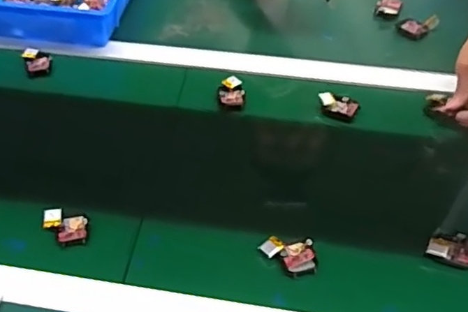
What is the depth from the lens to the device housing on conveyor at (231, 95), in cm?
76.5
